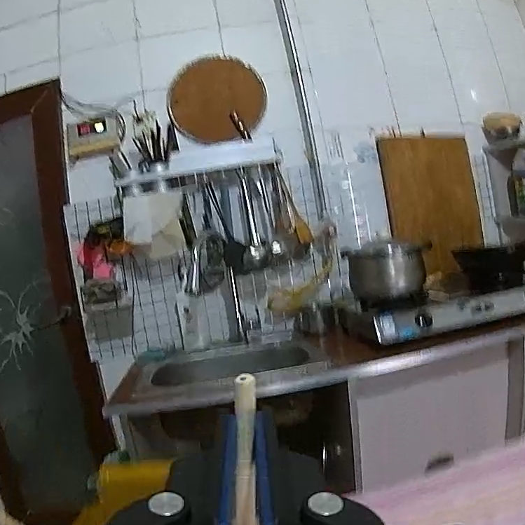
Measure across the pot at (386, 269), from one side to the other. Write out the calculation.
True span ≈ 17.8 cm
Edges: (384, 240), (392, 300)
Span in pixels = sqrt((392 - 384)^2 + (300 - 240)^2) = 61 px
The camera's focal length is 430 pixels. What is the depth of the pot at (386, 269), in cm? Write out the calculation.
Distance from the camera = focal length * true span / span in pixels = 430 * 17.8 / 61 = 125.5 cm
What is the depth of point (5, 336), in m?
1.567
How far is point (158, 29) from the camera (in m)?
1.444
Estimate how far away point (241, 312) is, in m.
1.497
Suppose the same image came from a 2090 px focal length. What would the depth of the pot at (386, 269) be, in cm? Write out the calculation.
Distance from the camera = focal length * true span / span in pixels = 2090 * 17.8 / 61 = 609.9 cm
